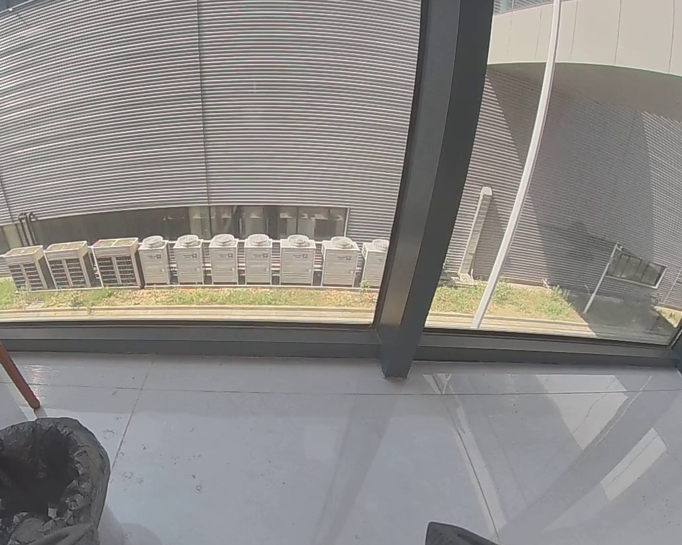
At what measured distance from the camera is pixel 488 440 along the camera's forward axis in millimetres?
781

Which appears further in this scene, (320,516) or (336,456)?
(336,456)

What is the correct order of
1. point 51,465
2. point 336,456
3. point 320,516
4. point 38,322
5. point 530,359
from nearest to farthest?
point 51,465, point 320,516, point 336,456, point 38,322, point 530,359

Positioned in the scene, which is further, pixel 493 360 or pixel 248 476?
pixel 493 360

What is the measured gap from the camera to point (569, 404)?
3.125ft

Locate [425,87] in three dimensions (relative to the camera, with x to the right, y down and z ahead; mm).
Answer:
(191, -400, 745)

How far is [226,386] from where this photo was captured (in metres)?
0.803

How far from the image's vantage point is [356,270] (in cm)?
96.4

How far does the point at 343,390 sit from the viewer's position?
2.827ft

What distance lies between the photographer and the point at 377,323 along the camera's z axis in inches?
40.29

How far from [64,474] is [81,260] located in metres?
0.646

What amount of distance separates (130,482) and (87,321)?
0.580 m

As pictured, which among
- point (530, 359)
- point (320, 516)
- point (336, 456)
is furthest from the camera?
point (530, 359)

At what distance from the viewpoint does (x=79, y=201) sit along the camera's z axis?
29.36 inches

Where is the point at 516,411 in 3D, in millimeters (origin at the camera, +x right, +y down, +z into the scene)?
(505, 355, 889)

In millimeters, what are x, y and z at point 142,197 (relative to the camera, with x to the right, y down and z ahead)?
(-474, -208, 781)

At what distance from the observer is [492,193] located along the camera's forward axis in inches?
36.45

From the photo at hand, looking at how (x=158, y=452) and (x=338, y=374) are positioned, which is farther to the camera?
(x=338, y=374)

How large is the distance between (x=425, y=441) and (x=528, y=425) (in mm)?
330

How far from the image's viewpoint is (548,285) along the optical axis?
1.076 metres

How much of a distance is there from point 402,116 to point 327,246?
1.186 ft

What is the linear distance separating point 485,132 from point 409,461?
790 mm

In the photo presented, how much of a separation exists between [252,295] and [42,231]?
62.6 centimetres
